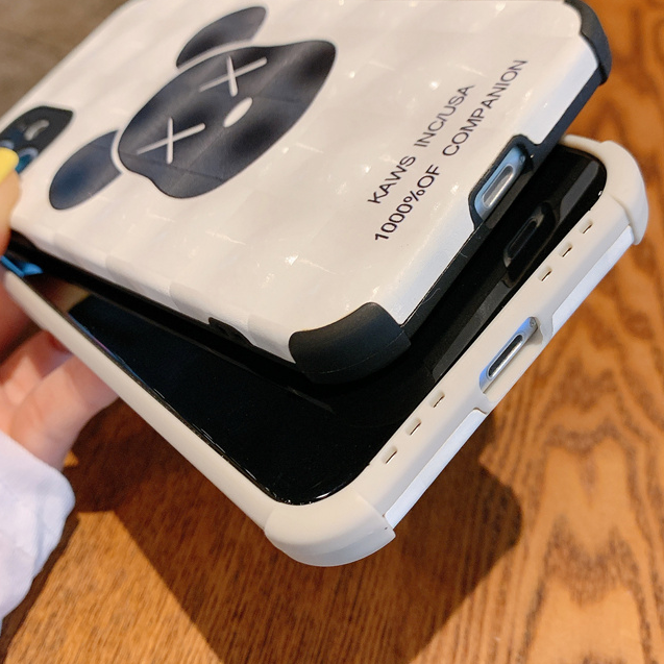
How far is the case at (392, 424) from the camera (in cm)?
17.5
